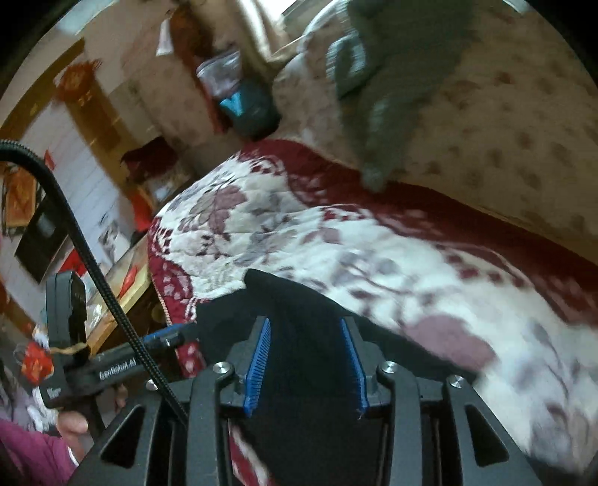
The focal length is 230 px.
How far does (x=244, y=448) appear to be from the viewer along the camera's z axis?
0.547 ft

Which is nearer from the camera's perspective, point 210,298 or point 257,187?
point 210,298

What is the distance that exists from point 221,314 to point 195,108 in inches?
55.19

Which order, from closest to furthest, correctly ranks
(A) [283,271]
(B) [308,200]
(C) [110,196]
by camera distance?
(A) [283,271] → (B) [308,200] → (C) [110,196]

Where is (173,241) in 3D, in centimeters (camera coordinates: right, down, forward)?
(-29.5, -5.5, 47.3)

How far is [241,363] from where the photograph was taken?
0.08 metres

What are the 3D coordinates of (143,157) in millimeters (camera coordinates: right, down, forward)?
(-981, -672, 1070)

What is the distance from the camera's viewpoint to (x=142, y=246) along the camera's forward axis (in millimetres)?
977

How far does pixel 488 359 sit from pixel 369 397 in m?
0.15

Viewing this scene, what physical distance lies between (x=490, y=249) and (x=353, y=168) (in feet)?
1.09

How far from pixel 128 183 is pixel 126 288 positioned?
90.6 centimetres

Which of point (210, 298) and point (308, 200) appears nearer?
point (210, 298)

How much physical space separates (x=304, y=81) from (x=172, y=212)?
55.0 cm

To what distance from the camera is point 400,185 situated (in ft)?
1.23

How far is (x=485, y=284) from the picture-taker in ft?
0.60

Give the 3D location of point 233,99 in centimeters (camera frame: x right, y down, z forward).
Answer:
(-26.9, -66.0, 71.5)

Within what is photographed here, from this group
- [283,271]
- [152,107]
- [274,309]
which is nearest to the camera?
[274,309]

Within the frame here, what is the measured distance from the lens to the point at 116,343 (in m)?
0.58

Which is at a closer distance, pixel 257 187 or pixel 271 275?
pixel 271 275

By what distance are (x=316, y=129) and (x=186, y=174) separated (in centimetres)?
108.2

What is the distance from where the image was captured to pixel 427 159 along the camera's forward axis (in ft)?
1.05

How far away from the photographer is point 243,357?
0.09 m

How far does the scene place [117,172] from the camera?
1.26 meters
